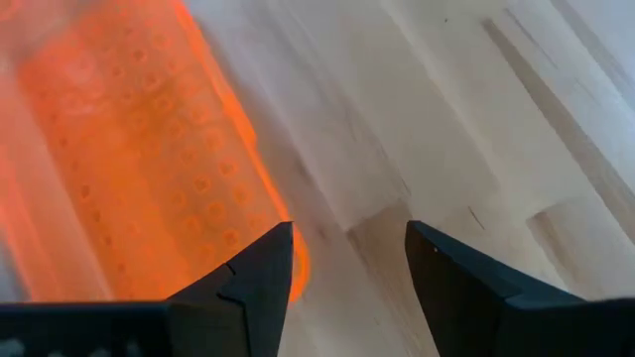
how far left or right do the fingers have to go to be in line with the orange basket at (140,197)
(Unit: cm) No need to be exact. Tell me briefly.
Close to 12 centimeters to the left.
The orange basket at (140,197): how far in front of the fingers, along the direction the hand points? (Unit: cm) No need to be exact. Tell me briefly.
Something like 8 centimeters.
